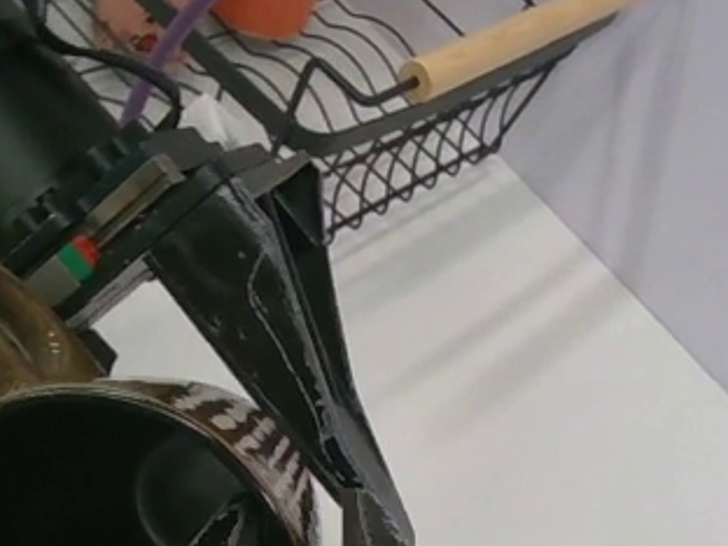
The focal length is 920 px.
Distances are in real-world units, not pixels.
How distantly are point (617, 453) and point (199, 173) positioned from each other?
463 mm

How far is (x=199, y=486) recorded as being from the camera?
18.8cm

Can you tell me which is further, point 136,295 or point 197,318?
point 136,295

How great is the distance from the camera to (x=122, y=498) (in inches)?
7.22

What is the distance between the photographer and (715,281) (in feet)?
2.078

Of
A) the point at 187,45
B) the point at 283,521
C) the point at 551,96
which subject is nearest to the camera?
the point at 283,521

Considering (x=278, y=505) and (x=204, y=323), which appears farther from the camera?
(x=204, y=323)

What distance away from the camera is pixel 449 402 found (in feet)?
1.789

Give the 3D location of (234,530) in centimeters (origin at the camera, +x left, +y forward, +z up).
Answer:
(1.7, 11.8, -3.4)

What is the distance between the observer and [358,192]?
0.617 metres

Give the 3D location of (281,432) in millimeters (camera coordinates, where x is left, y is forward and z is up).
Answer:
(15, 159, -28)

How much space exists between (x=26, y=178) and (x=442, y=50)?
0.249 meters

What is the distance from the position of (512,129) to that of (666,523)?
308mm

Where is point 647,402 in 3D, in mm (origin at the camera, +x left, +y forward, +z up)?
(-189, 612, -87)

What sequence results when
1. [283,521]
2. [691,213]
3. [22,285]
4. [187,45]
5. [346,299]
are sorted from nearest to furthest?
[283,521] < [22,285] < [187,45] < [346,299] < [691,213]

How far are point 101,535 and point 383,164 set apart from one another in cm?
50.0

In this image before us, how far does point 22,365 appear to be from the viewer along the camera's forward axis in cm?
14.9

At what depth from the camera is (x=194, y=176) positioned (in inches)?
6.69

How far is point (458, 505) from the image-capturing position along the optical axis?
50.1 centimetres

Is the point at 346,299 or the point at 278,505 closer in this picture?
the point at 278,505

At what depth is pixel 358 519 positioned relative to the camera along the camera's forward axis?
0.124m

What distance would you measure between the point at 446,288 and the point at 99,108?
0.412 metres

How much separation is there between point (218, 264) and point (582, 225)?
1.811 ft
